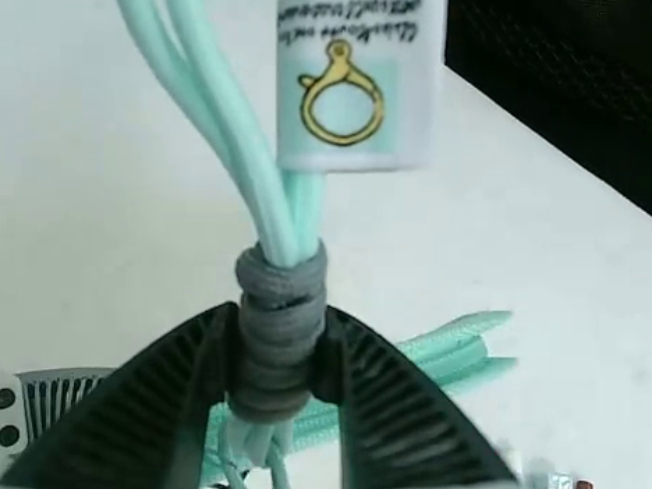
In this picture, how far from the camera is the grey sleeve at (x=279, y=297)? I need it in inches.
From the lens, the grey sleeve at (x=279, y=297) is about 4.8 inches away.
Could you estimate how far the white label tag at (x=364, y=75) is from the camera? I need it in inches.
Relative to the camera, the white label tag at (x=364, y=75) sits at a depth of 4.1 inches.
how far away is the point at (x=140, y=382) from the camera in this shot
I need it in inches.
The camera sees the point at (x=140, y=382) at a depth of 4.2 inches.
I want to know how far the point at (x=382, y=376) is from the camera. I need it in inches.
Relative to the camera, the point at (x=382, y=376) sits at a depth of 4.4 inches.
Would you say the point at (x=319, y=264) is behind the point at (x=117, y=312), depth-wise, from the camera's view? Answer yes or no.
No
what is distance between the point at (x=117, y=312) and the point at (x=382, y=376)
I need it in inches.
In the real scene, the point at (x=117, y=312) and the point at (x=382, y=376) are separated by 11.0 inches, point to point.
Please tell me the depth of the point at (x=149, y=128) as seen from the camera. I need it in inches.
The camera depth at the point at (x=149, y=128) is 16.0 inches.
